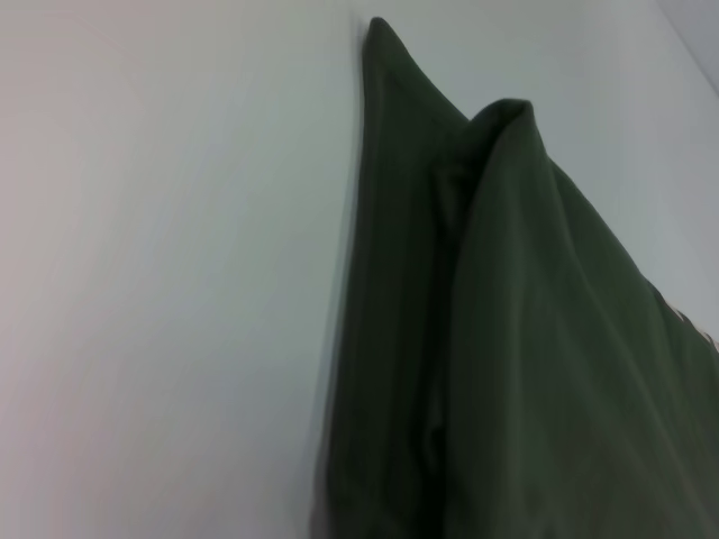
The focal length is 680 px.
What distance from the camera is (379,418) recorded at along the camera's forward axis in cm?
21.3

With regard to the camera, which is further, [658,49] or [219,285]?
[658,49]

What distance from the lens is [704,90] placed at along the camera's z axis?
995mm

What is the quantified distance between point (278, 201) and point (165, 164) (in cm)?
4.1

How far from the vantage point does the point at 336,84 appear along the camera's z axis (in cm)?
27.2

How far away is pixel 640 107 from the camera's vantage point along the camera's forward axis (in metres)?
0.654

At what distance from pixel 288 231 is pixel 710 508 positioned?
30.9 cm

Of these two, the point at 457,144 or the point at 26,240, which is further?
the point at 457,144

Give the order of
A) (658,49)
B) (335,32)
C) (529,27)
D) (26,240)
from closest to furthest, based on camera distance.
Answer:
(26,240), (335,32), (529,27), (658,49)

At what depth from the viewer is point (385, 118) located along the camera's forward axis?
0.932 ft

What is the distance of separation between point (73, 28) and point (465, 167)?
16.4cm

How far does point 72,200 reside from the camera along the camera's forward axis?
16.4 cm

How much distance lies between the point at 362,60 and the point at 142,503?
0.685 ft

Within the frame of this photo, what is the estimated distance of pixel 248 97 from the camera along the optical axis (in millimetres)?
228

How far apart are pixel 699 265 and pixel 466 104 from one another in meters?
0.350

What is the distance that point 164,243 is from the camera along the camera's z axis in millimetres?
179

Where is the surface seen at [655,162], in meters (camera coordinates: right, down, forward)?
(0.272, -0.101, 0.620)

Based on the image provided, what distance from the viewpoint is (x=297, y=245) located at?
0.716 feet

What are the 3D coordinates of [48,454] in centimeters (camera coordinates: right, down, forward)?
(-6.1, 3.6, 13.8)

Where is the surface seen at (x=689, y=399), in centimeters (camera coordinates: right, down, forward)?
(20.2, 7.5, 41.5)

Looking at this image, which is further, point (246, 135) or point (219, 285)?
point (246, 135)

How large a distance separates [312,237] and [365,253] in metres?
0.025

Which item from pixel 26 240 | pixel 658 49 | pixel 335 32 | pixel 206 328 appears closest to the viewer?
pixel 26 240
